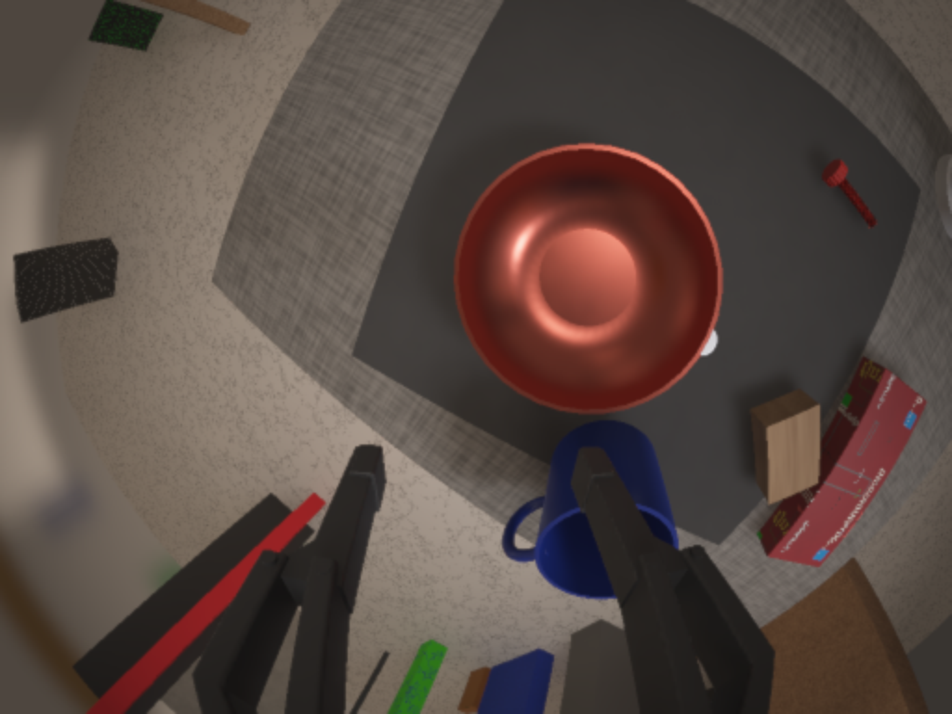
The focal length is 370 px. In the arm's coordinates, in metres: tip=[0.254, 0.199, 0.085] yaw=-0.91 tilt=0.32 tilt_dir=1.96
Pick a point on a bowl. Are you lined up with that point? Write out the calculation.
Bowl: at (588, 279)
Going straight down, the gripper lands at: (530, 359)
Gap right in the image: about 0.035 m
Gap up in the image: about 0.058 m
Image right, in the arm's axes = (cos(yaw), sin(yaw)) = (cos(-0.91), sin(-0.91)) = (0.614, -0.790)
Image up, in the arm's axes = (-sin(yaw), cos(yaw)) = (0.790, 0.614)
Move = gap right * image right + gap up * image up = 0.035 * (0.614, -0.790) + 0.058 * (0.790, 0.614) = (0.067, 0.008) m
New position = tip + move = (0.254, 0.199) + (0.067, 0.008) = (0.321, 0.207) m
Length of the move = sqrt(0.067^2 + 0.008^2) = 0.067 m
Lined up (within 0.02 m)? 0.067 >= 0.02, so no
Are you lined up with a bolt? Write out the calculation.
Bolt: at (837, 175)
Going straight down, the gripper lands at: (530, 359)
Gap right in the image: about 0.224 m
Gap up in the image: about 0.167 m
Image right, in the arm's axes = (cos(yaw), sin(yaw)) = (cos(-0.91), sin(-0.91)) = (0.614, -0.790)
Image up, in the arm's axes = (-sin(yaw), cos(yaw)) = (0.790, 0.614)
Move = gap right * image right + gap up * image up = 0.224 * (0.614, -0.790) + 0.167 * (0.790, 0.614) = (0.269, -0.074) m
New position = tip + move = (0.254, 0.199) + (0.269, -0.074) = (0.523, 0.125) m
Length of the move = sqrt(0.269^2 + (-0.074)^2) = 0.279 m
Lined up (within 0.02 m)? 0.279 >= 0.02, so no
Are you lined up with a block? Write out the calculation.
Block: at (787, 445)
Going straight down, the gripper lands at: (530, 359)
Gap right in the image: about 0.211 m
Gap up in the image: about -0.038 m
Image right, in the arm's axes = (cos(yaw), sin(yaw)) = (cos(-0.91), sin(-0.91)) = (0.614, -0.790)
Image up, in the arm's axes = (-sin(yaw), cos(yaw)) = (0.790, 0.614)
Move = gap right * image right + gap up * image up = 0.211 * (0.614, -0.790) + (-0.038) * (0.790, 0.614) = (0.100, -0.190) m
New position = tip + move = (0.254, 0.199) + (0.100, -0.190) = (0.354, 0.009) m
Length of the move = sqrt(0.100^2 + (-0.190)^2) = 0.215 m
Lined up (within 0.02 m)? 0.215 >= 0.02, so no
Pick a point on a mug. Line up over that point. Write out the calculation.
Mug: at (573, 536)
Going straight down, the gripper lands at: (530, 359)
Gap right in the image: about 0.052 m
Gap up in the image: about -0.132 m
Image right, in the arm's axes = (cos(yaw), sin(yaw)) = (cos(-0.91), sin(-0.91)) = (0.614, -0.790)
Image up, in the arm's axes = (-sin(yaw), cos(yaw)) = (0.790, 0.614)
Move = gap right * image right + gap up * image up = 0.052 * (0.614, -0.790) + (-0.132) * (0.790, 0.614) = (-0.072, -0.122) m
New position = tip + move = (0.254, 0.199) + (-0.072, -0.122) = (0.182, 0.077) m
Length of the move = sqrt((-0.072)^2 + (-0.122)^2) = 0.142 m
Lined up before moving (within 0.02 m)? 0.142 >= 0.02, so no
